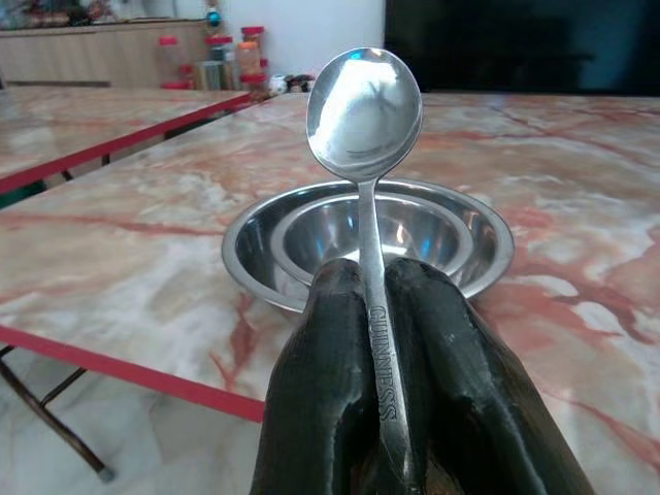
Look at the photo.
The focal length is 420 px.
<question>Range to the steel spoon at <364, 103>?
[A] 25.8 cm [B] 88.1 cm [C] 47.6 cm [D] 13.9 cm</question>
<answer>D</answer>
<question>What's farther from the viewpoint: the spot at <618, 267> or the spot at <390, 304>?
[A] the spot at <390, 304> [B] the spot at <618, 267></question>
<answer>B</answer>
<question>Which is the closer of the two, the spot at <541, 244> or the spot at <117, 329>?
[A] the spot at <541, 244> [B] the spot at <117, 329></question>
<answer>B</answer>
